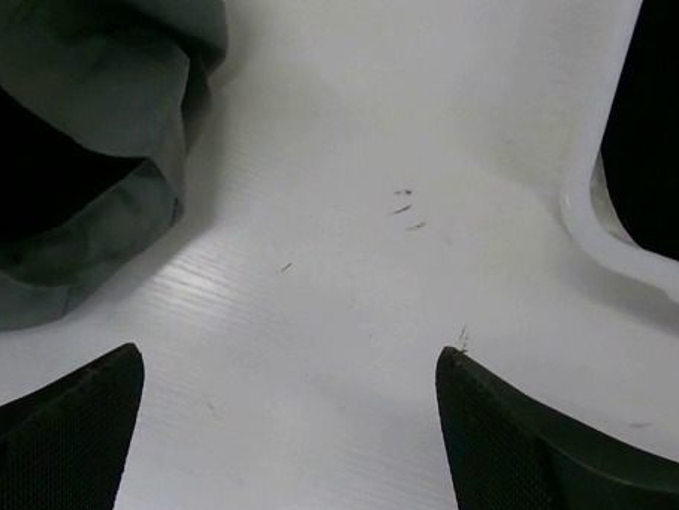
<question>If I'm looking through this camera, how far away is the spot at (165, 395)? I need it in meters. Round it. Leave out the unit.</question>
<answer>0.35</answer>
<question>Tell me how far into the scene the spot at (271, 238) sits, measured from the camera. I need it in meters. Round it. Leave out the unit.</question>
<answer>0.37</answer>
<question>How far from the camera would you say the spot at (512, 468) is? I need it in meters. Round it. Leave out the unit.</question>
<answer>0.09</answer>
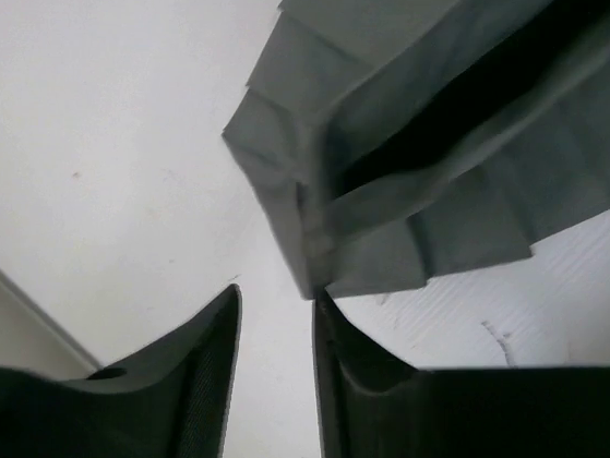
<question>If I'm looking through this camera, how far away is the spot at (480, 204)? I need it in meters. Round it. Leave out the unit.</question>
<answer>0.25</answer>
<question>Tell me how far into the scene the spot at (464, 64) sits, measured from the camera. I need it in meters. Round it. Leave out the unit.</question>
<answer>0.22</answer>
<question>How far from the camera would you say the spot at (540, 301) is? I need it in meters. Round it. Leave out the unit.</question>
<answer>0.26</answer>
